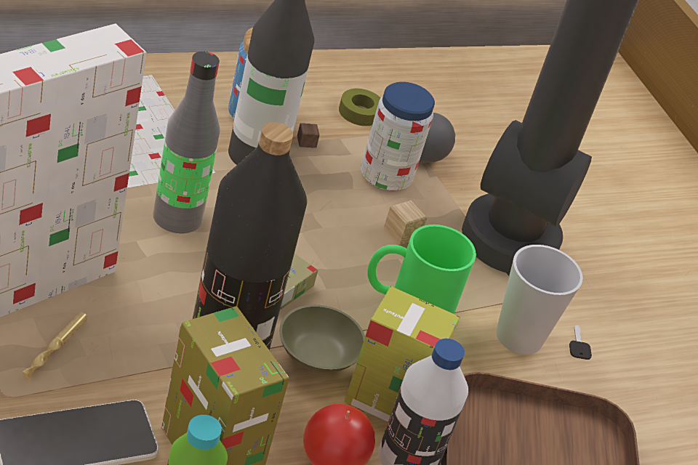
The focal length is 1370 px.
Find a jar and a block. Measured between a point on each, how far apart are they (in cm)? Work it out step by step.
Jar: at (398, 136), depth ≈ 169.9 cm
Block: at (403, 221), depth ≈ 166.6 cm
Offset across the image ≈ 10.6 cm
Depth offset = 169.9 − 166.6 = 3.3 cm
Total distance = √(offset across the image² + depth offset²) = √(10.6² + 3.3²) = 11.1 cm
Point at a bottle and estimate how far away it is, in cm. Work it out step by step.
Position in the image: (426, 408)
Opposite edges: (397, 395), (458, 417)
Size in pixels = √((458 − 397)² + (417 − 395)²) = 65 px
Real size ≈ 6.4 cm
Distance = focal length × real size / size in pixels = 1370 × 6.4 / 65 = 134.9 cm
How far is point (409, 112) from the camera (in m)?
1.68
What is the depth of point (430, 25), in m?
2.10
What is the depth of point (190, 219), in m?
1.61
